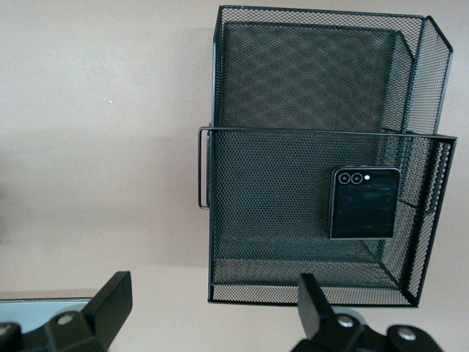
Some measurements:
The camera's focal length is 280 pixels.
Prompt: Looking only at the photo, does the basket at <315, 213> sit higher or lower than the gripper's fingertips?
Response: Higher

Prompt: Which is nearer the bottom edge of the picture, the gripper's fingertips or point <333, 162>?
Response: The gripper's fingertips

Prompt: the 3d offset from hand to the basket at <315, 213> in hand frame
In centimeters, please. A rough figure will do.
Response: Right: 10 cm / up: 0 cm / forward: 16 cm

